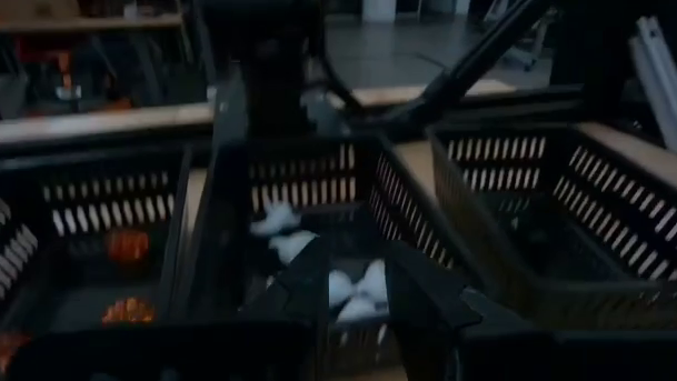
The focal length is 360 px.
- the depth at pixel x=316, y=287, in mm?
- 73 millimetres
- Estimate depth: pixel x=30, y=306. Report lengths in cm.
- 18.8 centimetres
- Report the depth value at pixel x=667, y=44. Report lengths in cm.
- 34.9 centimetres
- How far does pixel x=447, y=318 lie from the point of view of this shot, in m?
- 0.065 metres
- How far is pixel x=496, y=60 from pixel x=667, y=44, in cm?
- 17.7 centimetres
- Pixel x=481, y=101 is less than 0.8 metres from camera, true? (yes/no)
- Yes
